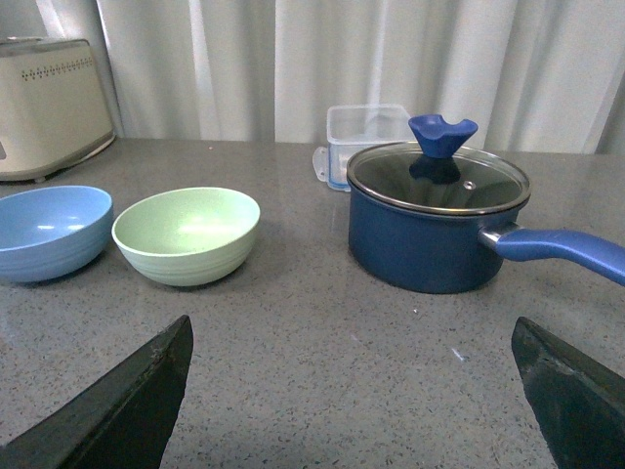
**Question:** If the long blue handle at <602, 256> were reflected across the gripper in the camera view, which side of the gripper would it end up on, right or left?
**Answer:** Left

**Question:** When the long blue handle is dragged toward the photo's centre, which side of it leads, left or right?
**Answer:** Left

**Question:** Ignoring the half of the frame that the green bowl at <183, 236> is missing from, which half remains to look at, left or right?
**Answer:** Left

